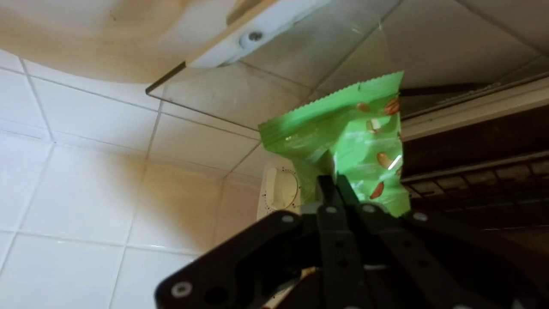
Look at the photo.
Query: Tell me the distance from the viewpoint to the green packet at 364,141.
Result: Somewhere near 15.8 cm.
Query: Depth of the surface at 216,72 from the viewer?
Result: I'd say 26.0 cm.
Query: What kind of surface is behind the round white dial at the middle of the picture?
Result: The dial is next to a wall of white tiles.
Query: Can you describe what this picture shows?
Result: A black gripper holds up a small green packet with brown nut-like pictures on it, in front of a white tiled wall with a white dial and a dark opening with a wire rack nearby.
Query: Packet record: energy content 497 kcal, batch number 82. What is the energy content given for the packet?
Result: The energy content is given as 497 kcal.
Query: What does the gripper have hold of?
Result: The gripper is holding a green packet with brown nut-like pictures on it.
